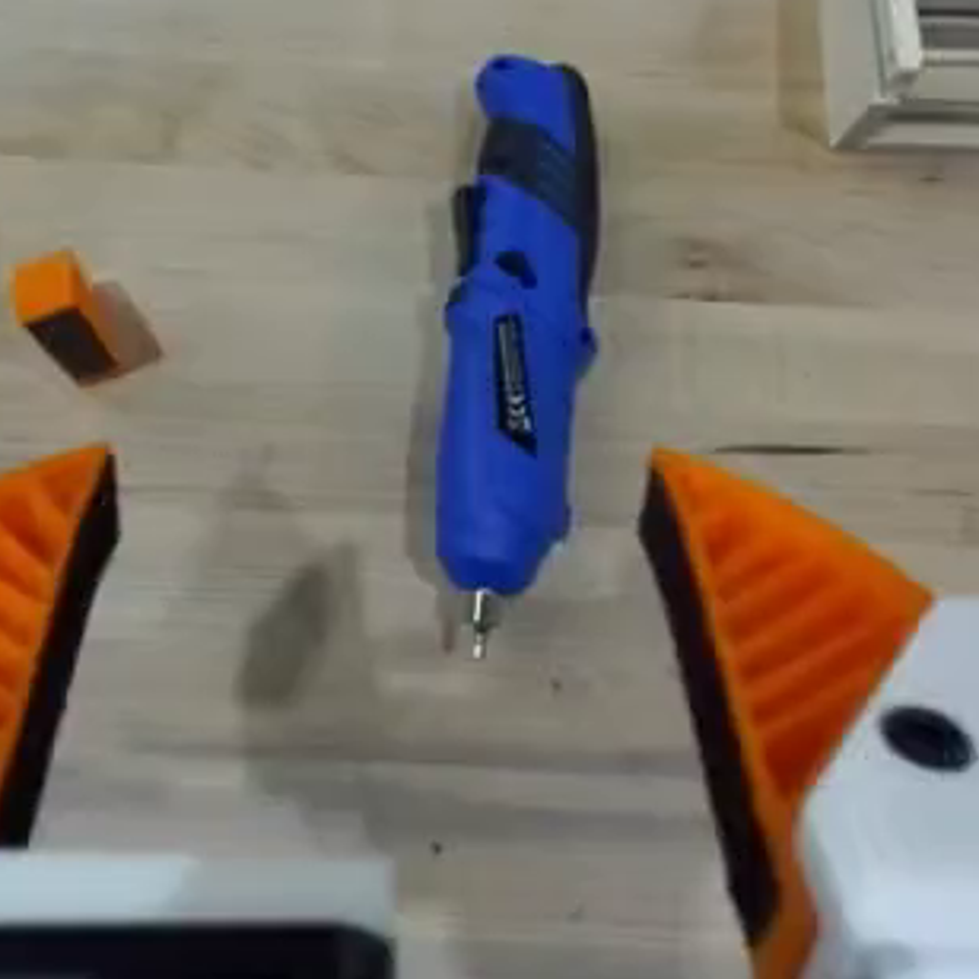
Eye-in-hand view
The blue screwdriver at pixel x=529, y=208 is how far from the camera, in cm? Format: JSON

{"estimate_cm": 42.5}

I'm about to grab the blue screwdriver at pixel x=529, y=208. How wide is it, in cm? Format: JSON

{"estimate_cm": 5.1}

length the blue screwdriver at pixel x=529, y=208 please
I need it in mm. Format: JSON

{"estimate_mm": 200}

